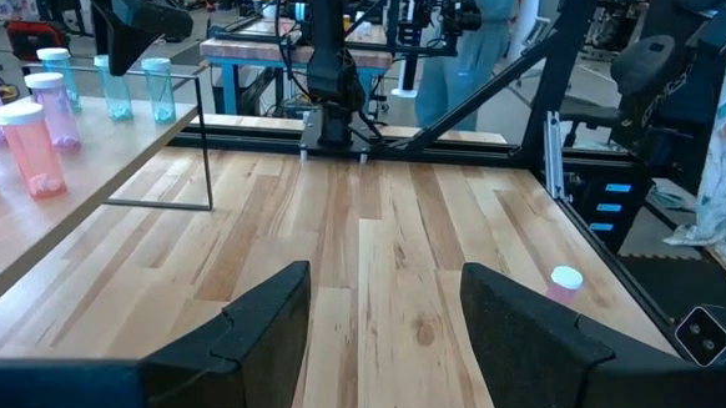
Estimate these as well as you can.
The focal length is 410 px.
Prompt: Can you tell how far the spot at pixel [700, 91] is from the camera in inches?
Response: 27 in

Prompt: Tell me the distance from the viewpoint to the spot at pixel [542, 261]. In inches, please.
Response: 20 in

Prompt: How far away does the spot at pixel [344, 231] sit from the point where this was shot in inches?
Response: 21 in

